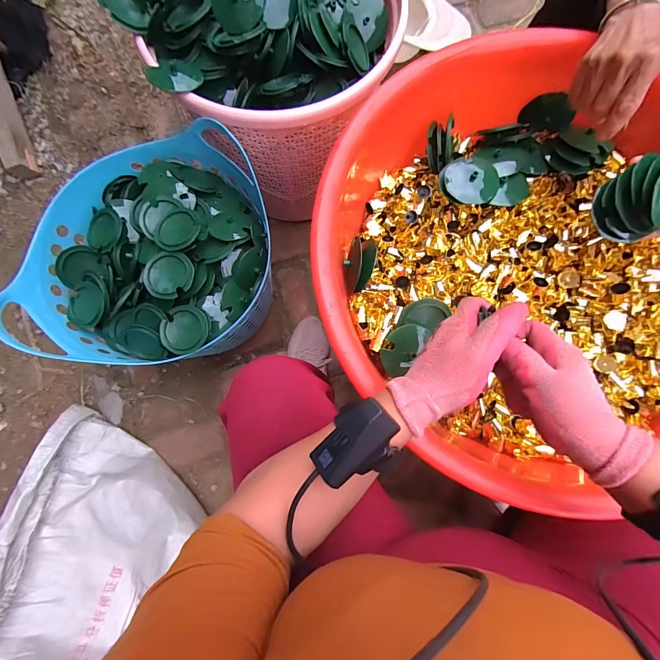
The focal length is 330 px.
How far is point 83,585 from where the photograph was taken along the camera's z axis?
62.8 centimetres

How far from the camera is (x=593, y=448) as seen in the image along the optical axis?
0.826 ft

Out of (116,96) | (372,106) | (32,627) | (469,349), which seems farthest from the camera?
(116,96)

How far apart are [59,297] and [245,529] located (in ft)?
1.72

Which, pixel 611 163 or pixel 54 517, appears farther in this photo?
pixel 54 517

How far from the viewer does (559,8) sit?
54.1 centimetres

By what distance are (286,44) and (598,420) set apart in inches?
24.25

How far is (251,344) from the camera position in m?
0.78

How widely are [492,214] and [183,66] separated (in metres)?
0.49

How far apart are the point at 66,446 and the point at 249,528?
64.6cm

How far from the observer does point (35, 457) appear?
64.8 centimetres

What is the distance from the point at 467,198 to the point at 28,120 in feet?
3.66

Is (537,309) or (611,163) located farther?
(611,163)

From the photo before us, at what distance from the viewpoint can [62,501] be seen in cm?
65.1

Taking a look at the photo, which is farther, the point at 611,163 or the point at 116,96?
the point at 116,96

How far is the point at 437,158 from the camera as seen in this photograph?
489 millimetres

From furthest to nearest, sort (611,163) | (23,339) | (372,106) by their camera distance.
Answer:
(23,339), (611,163), (372,106)

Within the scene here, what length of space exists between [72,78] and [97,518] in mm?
1122

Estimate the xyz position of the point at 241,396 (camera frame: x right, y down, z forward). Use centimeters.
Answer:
(-9.1, 6.8, 34.3)

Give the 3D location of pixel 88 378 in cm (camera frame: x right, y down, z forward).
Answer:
(-56.3, 11.4, 77.7)

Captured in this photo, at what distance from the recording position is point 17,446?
2.528 feet

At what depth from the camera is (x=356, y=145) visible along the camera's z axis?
41.3cm

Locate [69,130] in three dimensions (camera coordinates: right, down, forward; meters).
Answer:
(-0.682, -0.524, 0.875)
